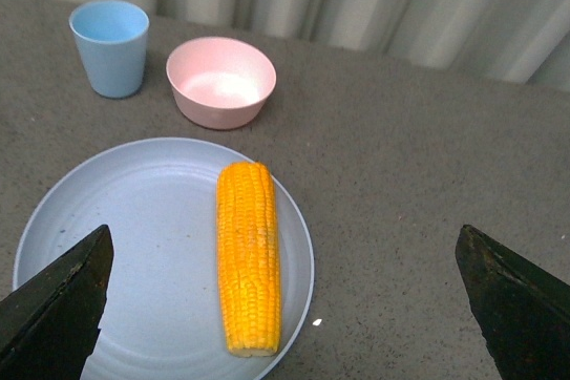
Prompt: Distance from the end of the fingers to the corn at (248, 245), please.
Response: The gap from the gripper tips to the corn at (248, 245) is around 210 millimeters.

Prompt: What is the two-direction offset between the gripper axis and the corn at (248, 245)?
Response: Aligning the claw with the corn at (248, 245) in the tool frame takes 5 millimeters to the left and 147 millimeters down.

